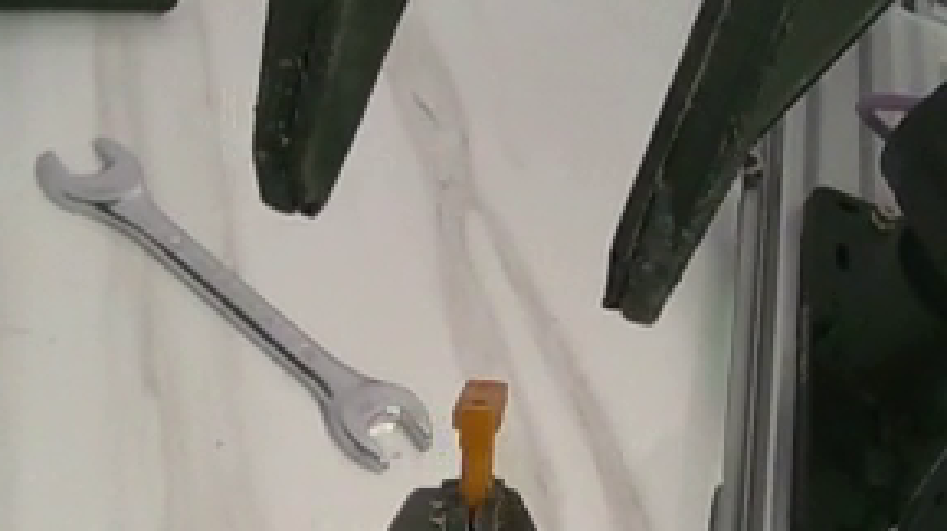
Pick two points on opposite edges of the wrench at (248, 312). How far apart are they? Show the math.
Actual span ≈ 14.3 cm
Endpoints: (88, 175), (387, 430)
Span in the image = √((387 − 88)² + (430 − 175)²) = 393 px
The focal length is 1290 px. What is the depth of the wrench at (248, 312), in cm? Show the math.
Depth = focal length × actual span ÷ span in the image = 1290 × 14.3 ÷ 393 = 46.9 cm
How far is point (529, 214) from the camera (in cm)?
53.0
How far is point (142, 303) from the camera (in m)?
0.442
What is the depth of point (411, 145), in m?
0.532
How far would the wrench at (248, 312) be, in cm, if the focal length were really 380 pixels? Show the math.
Depth = focal length × actual span ÷ span in the image = 380 × 14.3 ÷ 393 = 13.8 cm
